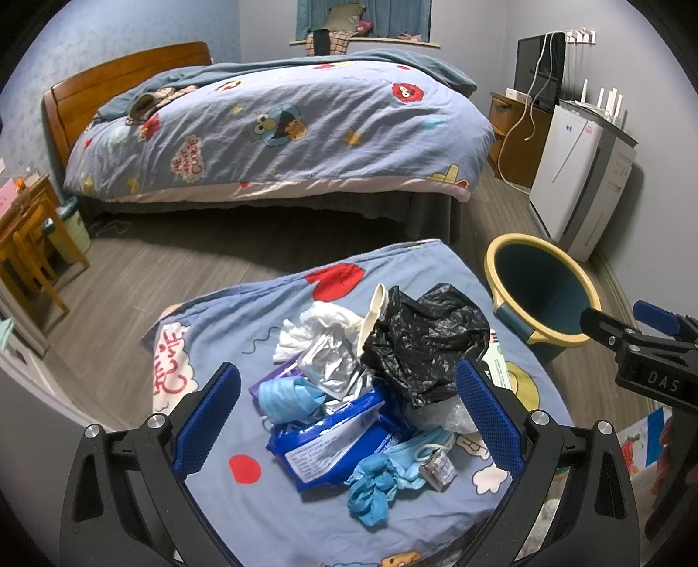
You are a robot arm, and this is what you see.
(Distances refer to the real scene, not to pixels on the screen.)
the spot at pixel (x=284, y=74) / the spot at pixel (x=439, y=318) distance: 76.6 centimetres.
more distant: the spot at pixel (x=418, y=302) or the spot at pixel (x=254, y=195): The spot at pixel (x=254, y=195).
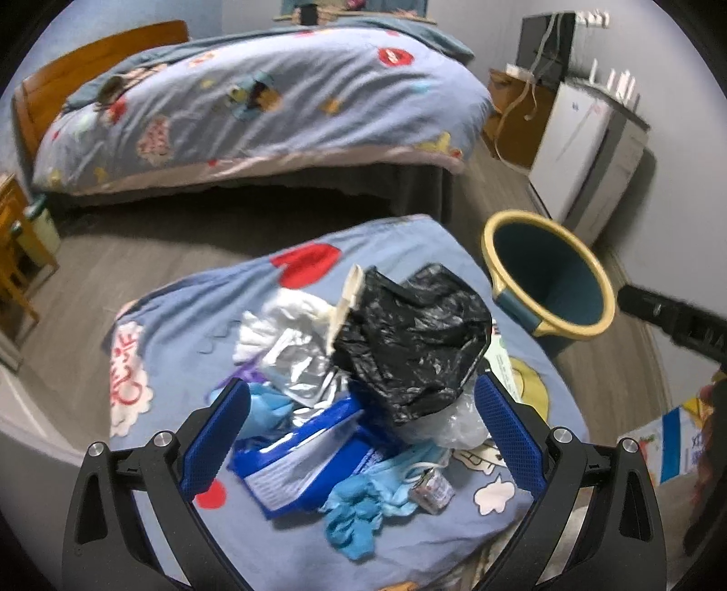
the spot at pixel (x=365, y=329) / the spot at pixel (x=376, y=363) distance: 2.9 centimetres.
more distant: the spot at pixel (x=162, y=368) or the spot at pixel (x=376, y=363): The spot at pixel (x=162, y=368).
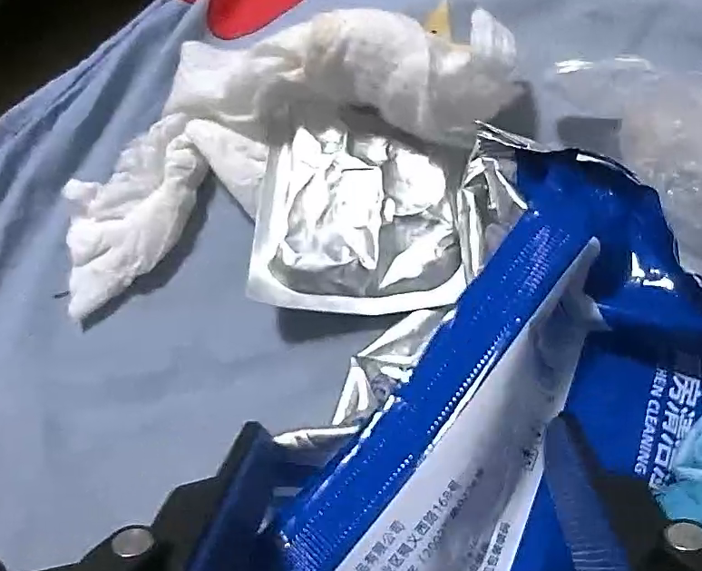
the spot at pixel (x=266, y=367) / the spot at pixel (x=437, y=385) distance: 7.8 centimetres.
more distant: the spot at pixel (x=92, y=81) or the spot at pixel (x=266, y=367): The spot at pixel (x=92, y=81).
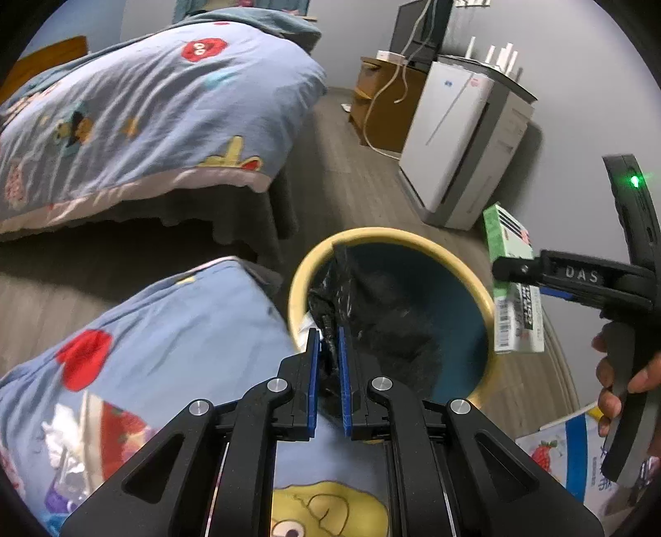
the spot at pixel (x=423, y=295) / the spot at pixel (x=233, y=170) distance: 32.0 centimetres.
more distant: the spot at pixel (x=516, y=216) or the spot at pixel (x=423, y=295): The spot at pixel (x=516, y=216).
